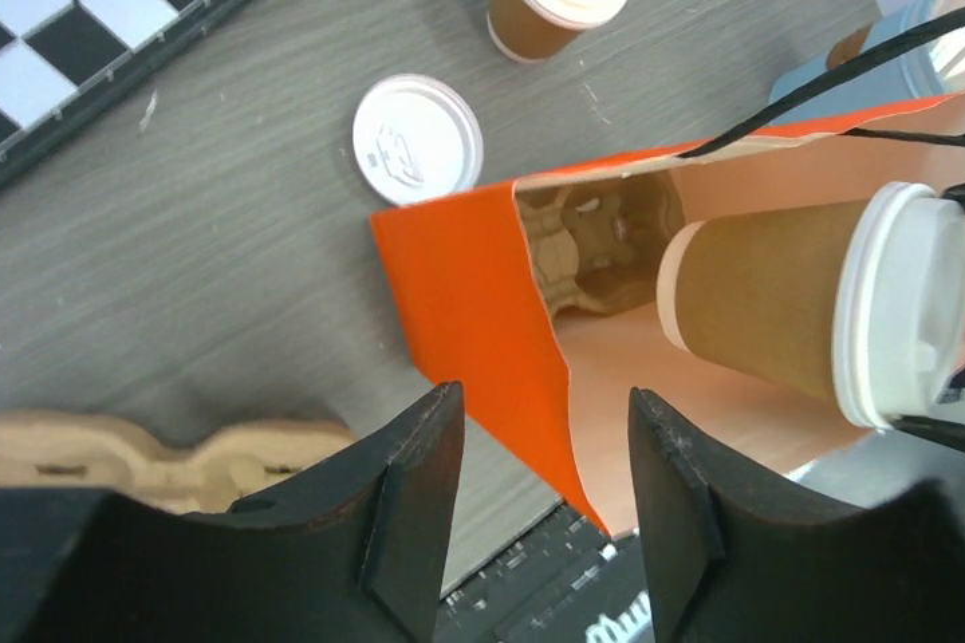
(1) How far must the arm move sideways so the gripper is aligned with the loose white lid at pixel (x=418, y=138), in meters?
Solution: About 0.093 meters left, I think.
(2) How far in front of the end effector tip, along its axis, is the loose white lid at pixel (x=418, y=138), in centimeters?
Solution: It's 28.5 centimeters.
